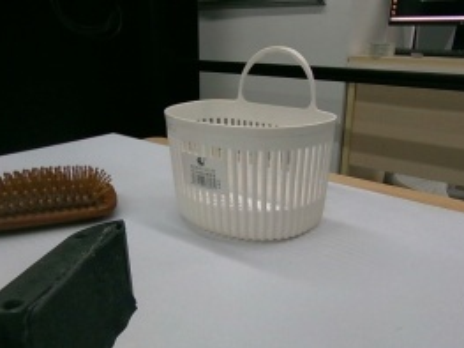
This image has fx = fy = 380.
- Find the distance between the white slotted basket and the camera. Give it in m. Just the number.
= 0.299
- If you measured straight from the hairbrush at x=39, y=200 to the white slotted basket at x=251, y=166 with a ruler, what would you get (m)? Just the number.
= 0.191
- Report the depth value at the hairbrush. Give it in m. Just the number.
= 0.333
